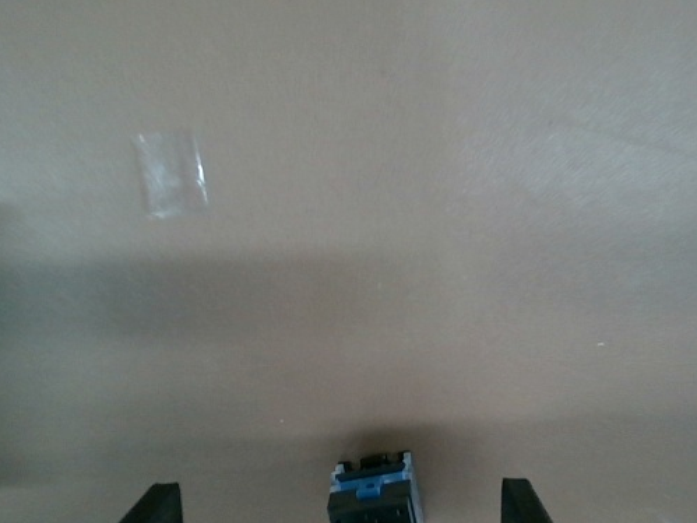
Tell me the distance between the camera and pixel 101,115. [mm] Format: JSON
Answer: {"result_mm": 203}
the depth at pixel 348,62, in mm? Format: JSON
Answer: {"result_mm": 197}
Guess how far pixel 520,379 is from the lens. [mm] Format: JSON
Answer: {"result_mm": 201}
